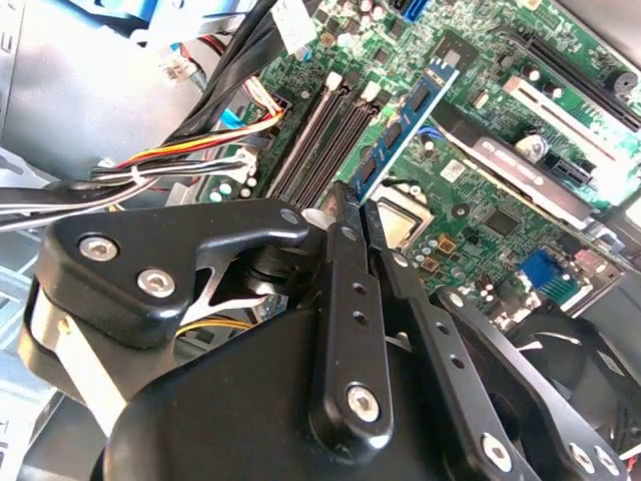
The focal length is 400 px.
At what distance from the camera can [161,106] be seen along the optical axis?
26.0 centimetres

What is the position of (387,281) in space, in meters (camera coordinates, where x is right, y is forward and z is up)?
(0.020, 0.118, -0.013)

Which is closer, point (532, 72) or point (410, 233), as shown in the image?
point (532, 72)

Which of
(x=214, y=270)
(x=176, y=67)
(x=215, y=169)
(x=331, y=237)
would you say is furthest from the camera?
(x=215, y=169)

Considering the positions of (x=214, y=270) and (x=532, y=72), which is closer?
(x=214, y=270)

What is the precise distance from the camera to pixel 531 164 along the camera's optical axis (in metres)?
0.18

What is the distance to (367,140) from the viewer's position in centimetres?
25.1

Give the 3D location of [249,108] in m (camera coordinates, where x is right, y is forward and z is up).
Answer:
(-0.043, 0.243, 0.079)

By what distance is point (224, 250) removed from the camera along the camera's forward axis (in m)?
0.10

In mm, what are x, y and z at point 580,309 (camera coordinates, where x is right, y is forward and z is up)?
(173, 260, -47)

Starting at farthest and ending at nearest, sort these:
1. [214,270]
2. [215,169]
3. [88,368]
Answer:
[215,169] → [214,270] → [88,368]

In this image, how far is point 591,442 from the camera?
8.6cm

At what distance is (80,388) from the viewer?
73 mm

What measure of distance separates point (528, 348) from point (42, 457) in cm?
31.2

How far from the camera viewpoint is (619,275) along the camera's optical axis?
0.25 meters

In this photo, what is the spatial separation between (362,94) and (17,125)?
0.776 feet

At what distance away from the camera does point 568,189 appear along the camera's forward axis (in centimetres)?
18.7

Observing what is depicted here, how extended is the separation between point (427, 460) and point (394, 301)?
0.05m

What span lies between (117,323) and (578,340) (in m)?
0.25

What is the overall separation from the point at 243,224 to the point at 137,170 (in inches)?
5.03

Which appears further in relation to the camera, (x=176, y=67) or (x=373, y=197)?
(x=373, y=197)

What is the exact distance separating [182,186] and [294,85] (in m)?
0.11

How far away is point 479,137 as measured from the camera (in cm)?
17.7
